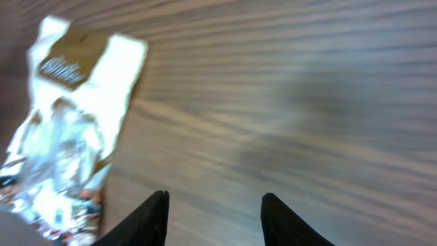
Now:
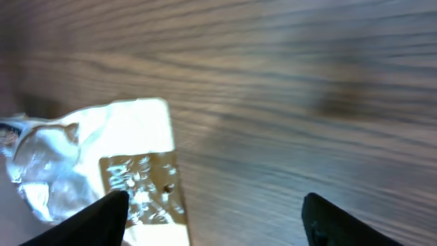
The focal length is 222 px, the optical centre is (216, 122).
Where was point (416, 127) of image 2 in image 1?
out of view
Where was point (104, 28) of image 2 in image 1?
[153, 80]
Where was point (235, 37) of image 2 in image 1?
[276, 111]
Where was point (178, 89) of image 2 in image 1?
[215, 144]
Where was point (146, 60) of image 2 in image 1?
[188, 114]
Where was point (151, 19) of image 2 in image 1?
[200, 82]
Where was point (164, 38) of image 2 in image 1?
[210, 100]
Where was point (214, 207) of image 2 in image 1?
out of view
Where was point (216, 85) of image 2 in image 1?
[252, 148]
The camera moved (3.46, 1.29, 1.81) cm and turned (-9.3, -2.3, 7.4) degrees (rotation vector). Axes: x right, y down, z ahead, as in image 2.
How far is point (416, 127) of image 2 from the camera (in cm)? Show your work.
Match in image 1: out of view, so can't triangulate
Estimated depth ~ 11.1 cm
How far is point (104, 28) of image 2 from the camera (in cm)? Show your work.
Match in image 1: (153, 80)
Lens distortion: small
Corrected for the turn = (153, 80) rotated by (9.3, 2.3, -7.4) degrees = (153, 50)
Parallax in x = 153 - 104 = 49 px
Pixels from centre = 153 - 216 = -63 px
Depth = (focal length * move right - pixels from centre * move ahead) / parallax = (222 * 3.46 - (-63) * 1.81) / 49 = (768.12 - (-114.03)) / 49 = 882.15 / 49 = 18.0 cm
